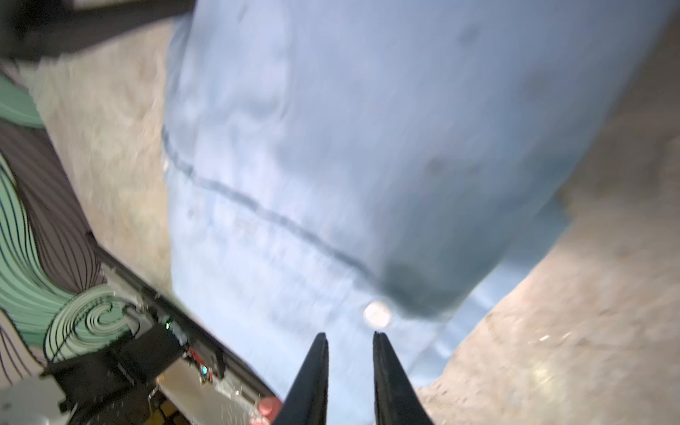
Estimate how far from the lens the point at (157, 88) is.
0.193 m
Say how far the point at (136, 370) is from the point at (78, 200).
0.359 m
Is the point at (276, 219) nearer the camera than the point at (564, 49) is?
Nope
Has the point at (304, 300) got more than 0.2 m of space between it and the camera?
Nope
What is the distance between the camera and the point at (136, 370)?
0.321 m
